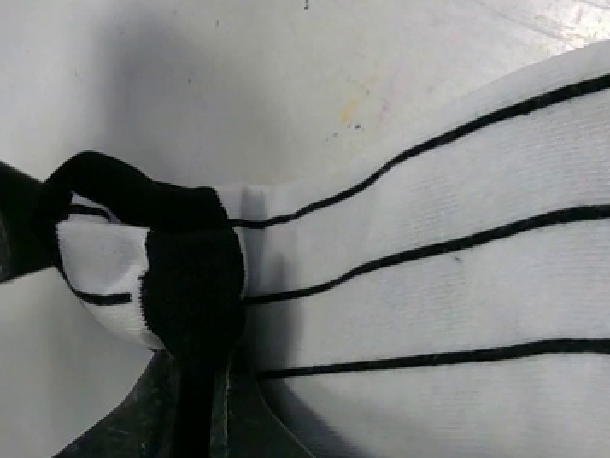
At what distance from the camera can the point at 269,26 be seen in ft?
0.535

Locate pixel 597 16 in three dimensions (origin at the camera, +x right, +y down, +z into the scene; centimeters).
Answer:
(4.2, -3.1, 10.4)

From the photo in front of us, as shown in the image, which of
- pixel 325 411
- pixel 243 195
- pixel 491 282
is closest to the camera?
pixel 491 282

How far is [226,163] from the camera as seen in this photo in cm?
16.9

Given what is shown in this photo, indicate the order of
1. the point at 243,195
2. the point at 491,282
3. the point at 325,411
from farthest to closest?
the point at 243,195 → the point at 325,411 → the point at 491,282

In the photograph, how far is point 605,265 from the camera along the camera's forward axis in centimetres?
9.4

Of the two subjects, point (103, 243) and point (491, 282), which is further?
point (103, 243)

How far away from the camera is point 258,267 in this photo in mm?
147

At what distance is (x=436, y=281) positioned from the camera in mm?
112

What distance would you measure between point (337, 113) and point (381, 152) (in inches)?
0.73

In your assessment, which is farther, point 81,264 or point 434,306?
point 81,264

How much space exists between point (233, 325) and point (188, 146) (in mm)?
68

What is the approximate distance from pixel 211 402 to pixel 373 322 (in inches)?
1.26

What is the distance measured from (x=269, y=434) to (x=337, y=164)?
0.212ft

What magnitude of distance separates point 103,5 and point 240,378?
172 millimetres

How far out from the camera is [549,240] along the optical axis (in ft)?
0.327

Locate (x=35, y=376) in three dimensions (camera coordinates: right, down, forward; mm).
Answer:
(-105, 57, 248)

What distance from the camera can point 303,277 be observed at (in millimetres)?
136

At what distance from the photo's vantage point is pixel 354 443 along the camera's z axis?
0.121 meters

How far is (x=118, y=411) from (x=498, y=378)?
0.187ft

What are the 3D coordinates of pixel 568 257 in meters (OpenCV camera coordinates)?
(0.036, 0.004, 0.097)

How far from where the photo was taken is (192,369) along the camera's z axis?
0.401 feet

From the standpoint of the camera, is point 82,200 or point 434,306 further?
point 82,200
